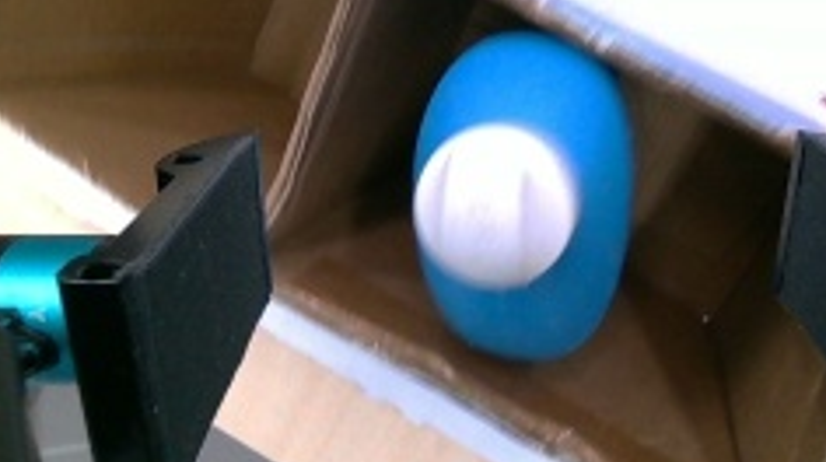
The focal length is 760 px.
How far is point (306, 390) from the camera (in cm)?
42.1
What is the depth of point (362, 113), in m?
0.230
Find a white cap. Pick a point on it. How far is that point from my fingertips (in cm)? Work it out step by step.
Where the fingertips would meet: pixel (523, 215), depth: about 11.4 cm
White cap: pixel (498, 187), depth: about 14.6 cm
Ahead = object depth - fingertip depth = 14.6 - 11.4 = 3.2 cm
Right of the fingertips: about -0.2 cm
Down from the fingertips: about -0.3 cm
Total distance = sqrt(ahead^2 + right^2 + down^2) = sqrt(3.2^2 + (-0.2)^2 + (-0.3)^2) = 3.2 cm
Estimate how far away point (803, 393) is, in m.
0.205
